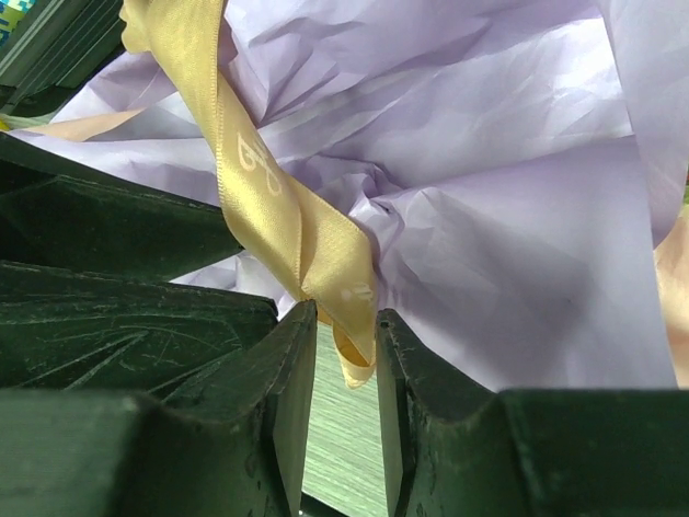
The lateral shift required before the jaws line up with the tan ribbon at (300, 236) is 1.3 centimeters to the left.
Taken left-right from the claw, the lilac paper at (448, 112) is located 3.7 centimeters to the right.
